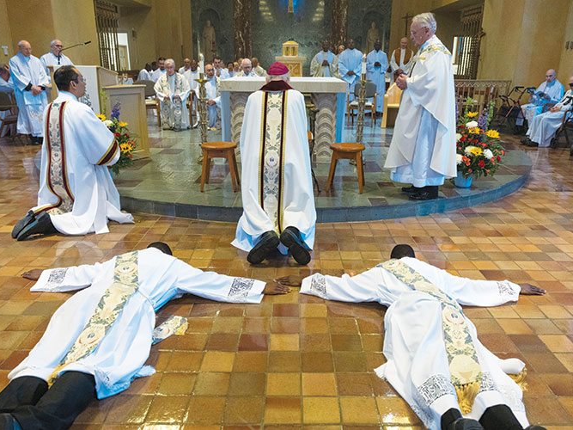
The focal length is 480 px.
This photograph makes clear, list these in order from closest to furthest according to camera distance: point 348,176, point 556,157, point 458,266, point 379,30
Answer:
point 458,266, point 348,176, point 556,157, point 379,30

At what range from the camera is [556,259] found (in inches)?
155

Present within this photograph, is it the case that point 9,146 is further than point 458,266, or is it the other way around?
point 9,146

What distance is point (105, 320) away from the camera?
233 centimetres

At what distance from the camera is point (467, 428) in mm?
1757

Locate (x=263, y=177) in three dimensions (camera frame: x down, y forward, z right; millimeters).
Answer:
(-312, 4010, -193)

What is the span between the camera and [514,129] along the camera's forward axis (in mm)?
11200

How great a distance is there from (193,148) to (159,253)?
5225 millimetres

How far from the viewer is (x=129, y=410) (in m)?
2.20

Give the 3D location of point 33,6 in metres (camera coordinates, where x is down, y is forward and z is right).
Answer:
(-4.89, 11.38, -5.92)

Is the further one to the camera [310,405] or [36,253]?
[36,253]

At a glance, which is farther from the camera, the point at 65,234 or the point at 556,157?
the point at 556,157

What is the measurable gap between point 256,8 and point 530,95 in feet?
38.4

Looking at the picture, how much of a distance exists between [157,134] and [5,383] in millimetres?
7602

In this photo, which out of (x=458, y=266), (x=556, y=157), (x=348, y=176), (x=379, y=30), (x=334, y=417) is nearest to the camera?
(x=334, y=417)

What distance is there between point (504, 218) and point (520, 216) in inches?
7.8

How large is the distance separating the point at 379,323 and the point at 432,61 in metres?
3.03

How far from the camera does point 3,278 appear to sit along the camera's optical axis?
11.7ft

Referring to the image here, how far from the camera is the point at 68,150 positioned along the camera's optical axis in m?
4.43

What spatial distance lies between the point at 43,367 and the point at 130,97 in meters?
5.35

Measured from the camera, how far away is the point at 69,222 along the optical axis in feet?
14.6

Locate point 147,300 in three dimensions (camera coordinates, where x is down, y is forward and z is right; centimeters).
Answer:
(47, 266, -77)

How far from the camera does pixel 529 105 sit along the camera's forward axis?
10.5 meters
